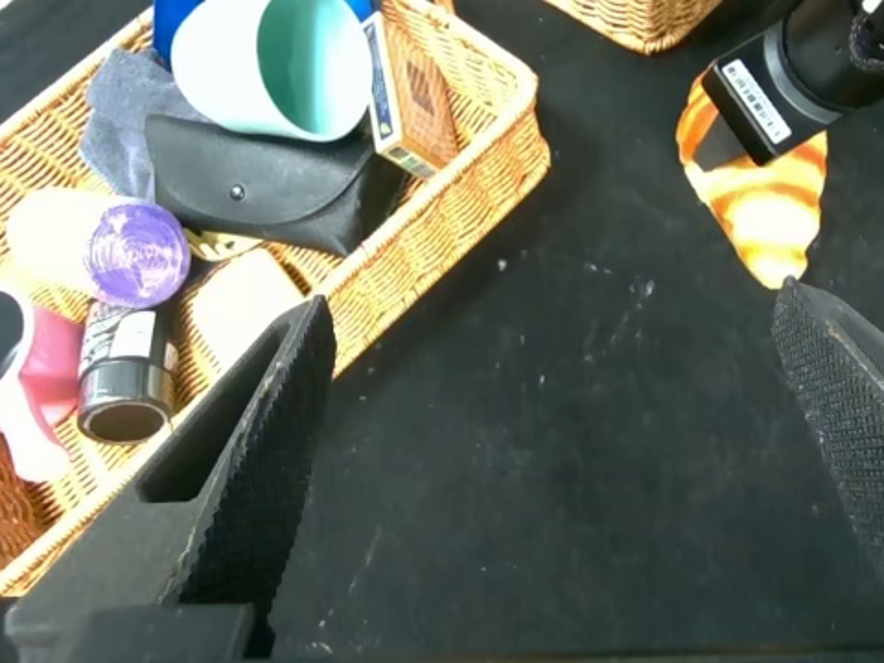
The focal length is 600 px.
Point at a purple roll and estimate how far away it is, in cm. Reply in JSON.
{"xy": [139, 249], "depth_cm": 34.5}
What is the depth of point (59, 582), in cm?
6.5
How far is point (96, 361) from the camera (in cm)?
33.9
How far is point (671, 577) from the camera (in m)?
0.278
